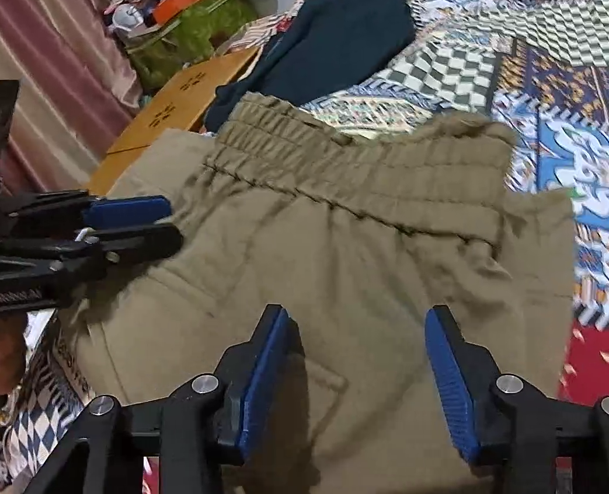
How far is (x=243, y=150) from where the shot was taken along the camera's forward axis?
0.20 metres

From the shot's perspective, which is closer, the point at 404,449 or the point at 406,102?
the point at 404,449

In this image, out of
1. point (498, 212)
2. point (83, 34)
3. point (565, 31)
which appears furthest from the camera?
point (83, 34)

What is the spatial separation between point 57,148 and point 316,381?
1751mm

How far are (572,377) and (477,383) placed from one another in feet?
0.28

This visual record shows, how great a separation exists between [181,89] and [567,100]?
86.0cm

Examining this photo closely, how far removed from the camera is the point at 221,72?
30.87 inches

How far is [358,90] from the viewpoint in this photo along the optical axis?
277mm

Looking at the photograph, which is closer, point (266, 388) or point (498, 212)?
point (266, 388)

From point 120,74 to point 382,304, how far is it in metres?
2.01

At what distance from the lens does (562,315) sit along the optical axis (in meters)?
0.11

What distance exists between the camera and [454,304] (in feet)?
0.39

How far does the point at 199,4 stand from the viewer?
51.08 inches

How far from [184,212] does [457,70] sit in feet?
0.87

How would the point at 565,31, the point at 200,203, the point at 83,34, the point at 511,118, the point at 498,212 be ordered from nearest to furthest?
the point at 498,212, the point at 200,203, the point at 511,118, the point at 565,31, the point at 83,34

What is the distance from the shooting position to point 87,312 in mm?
175

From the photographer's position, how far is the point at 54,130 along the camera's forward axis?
131.5cm

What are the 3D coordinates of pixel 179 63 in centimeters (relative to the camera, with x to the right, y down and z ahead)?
(-62.8, -85.7, 149.9)

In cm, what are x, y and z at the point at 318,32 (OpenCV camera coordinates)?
(1.2, -32.6, 48.1)

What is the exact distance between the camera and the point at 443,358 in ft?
0.29

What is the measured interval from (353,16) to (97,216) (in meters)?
0.48

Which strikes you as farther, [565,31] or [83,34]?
[83,34]

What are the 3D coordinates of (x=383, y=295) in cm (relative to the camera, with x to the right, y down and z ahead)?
(2.9, 1.8, 13.1)
